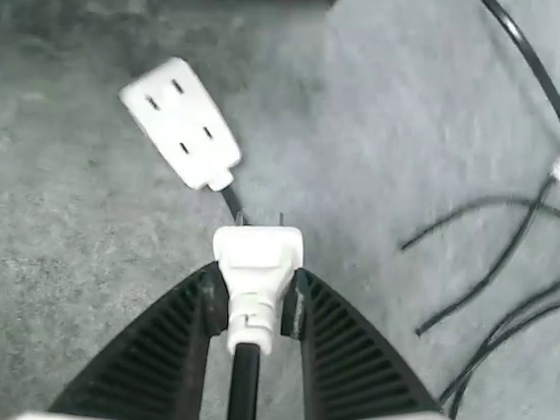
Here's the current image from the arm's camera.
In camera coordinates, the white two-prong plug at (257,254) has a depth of 12.1 centimeters.
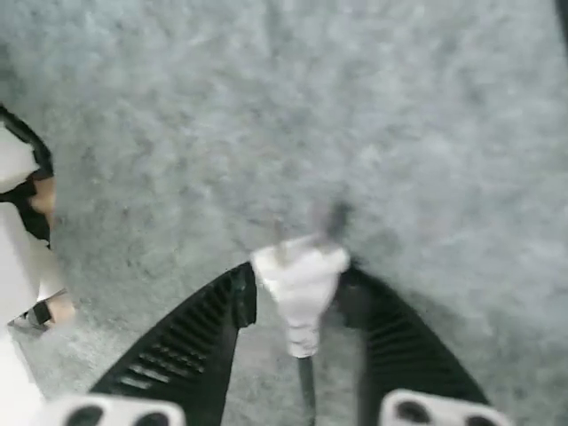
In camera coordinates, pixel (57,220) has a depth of 16.8 centimeters.
